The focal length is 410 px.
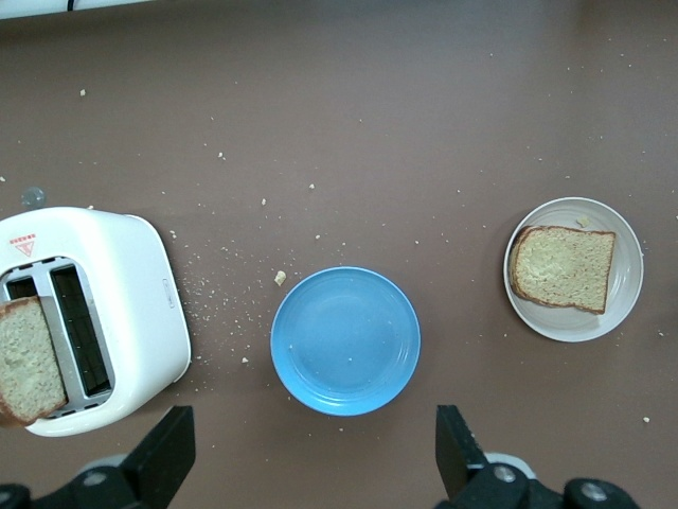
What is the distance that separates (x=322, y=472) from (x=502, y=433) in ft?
0.85

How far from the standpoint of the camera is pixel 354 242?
56.5cm

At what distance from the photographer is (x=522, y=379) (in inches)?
22.72

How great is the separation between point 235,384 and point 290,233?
0.22 m

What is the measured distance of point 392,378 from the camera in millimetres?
554

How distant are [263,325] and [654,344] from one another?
558mm

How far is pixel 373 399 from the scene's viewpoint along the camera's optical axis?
550 mm

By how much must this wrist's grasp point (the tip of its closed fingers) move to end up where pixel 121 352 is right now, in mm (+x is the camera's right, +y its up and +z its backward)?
(-203, -28, -230)

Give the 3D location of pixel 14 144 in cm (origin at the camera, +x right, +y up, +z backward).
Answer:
(-43.7, 15.2, -54.2)

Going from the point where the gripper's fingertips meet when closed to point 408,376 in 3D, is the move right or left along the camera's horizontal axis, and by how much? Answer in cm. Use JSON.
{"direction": "right", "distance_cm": 9.8}

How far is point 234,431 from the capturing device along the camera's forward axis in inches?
22.01

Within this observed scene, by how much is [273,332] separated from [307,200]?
0.18m

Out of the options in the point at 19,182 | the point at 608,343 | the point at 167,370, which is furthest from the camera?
the point at 608,343

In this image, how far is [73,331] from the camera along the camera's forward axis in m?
0.40

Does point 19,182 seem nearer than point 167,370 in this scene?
No

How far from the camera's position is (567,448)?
1.905 feet

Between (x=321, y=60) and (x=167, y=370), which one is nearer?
(x=167, y=370)

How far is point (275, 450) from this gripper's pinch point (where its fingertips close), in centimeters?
45.2

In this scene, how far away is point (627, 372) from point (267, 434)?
1.701 ft

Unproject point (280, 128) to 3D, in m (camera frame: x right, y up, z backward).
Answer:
(-0.085, 0.178, -0.559)

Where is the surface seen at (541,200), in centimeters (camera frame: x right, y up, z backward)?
(28.2, 8.2, -57.7)

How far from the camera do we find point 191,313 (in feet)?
1.82

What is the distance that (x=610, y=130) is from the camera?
58.0cm

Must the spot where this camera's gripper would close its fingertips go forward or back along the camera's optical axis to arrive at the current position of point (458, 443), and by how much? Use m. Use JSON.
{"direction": "back", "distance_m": 0.045}

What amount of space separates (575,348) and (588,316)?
0.05m

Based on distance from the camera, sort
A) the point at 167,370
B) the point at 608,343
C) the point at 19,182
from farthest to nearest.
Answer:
the point at 608,343
the point at 19,182
the point at 167,370

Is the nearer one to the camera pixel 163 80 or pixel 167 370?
pixel 167 370
